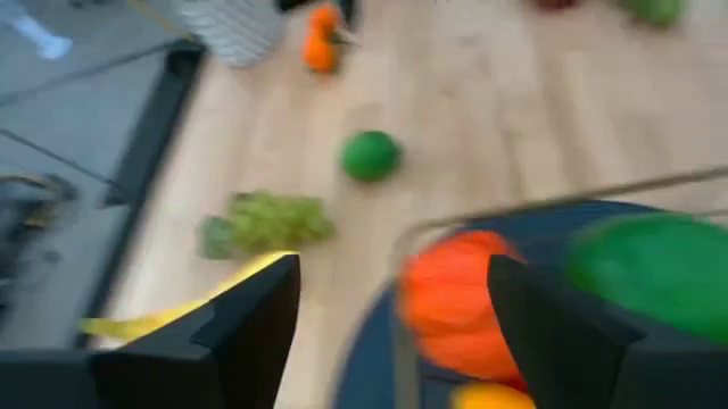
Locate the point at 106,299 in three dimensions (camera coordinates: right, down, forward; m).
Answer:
(-0.336, 0.118, 0.469)

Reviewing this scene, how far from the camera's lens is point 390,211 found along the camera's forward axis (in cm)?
38.7

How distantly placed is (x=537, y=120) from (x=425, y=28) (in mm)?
227

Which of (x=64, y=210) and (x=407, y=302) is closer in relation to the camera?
(x=407, y=302)

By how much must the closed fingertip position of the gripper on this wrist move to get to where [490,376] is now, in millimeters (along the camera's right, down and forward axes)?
(52, 65, 74)

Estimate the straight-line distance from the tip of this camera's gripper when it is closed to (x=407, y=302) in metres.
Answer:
0.087

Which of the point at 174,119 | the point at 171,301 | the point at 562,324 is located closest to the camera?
the point at 562,324

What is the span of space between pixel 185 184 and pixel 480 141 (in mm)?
410

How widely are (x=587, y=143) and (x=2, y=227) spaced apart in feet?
10.336

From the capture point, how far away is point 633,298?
0.168 meters

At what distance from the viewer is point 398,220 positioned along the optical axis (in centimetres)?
37.8

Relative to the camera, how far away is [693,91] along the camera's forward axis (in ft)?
1.092

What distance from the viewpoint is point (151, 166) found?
55.6cm

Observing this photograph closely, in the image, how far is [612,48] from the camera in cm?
38.5

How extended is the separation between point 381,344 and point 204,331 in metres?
0.282

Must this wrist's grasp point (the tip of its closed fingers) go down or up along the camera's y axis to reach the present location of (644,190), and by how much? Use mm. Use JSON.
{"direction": "up", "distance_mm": 34}

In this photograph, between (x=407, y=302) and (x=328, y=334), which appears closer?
(x=407, y=302)

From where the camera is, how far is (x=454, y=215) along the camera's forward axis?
359 mm

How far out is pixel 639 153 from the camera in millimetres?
323

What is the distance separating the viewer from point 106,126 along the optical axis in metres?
2.588

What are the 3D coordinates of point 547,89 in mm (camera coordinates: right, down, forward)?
(193, -127, 390)

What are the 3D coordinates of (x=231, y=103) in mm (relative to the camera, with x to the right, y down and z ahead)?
(-218, -168, 591)

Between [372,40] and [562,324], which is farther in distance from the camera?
[372,40]

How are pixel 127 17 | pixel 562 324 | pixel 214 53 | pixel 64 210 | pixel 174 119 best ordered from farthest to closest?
1. pixel 127 17
2. pixel 64 210
3. pixel 214 53
4. pixel 174 119
5. pixel 562 324

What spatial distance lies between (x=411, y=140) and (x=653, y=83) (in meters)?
0.240

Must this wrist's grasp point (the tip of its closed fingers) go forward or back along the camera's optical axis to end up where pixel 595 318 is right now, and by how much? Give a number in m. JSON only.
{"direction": "back", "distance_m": 0.043}

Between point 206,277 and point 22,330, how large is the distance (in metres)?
2.192
